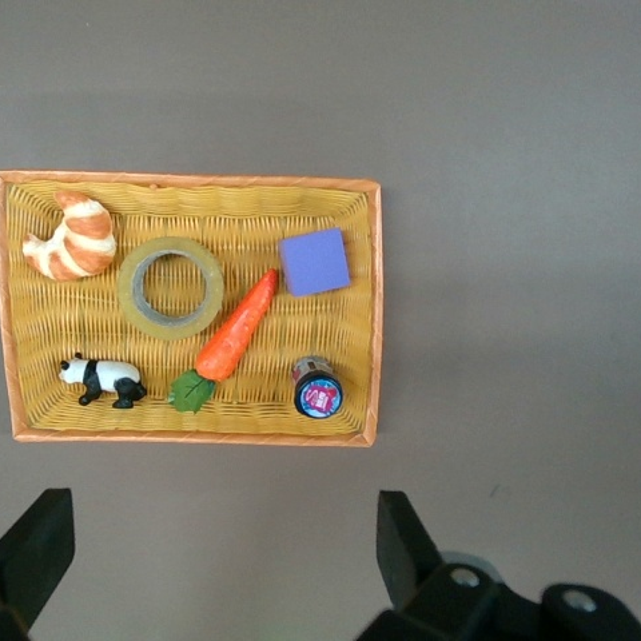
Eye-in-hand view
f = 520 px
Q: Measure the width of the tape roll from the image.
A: around 10.8cm
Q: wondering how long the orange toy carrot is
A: around 17.4cm
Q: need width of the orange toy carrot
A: around 3.9cm
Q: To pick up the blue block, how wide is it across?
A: around 6.4cm
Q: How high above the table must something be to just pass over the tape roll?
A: around 5.3cm
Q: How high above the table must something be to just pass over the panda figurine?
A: around 3.7cm
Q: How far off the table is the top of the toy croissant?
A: around 5.4cm
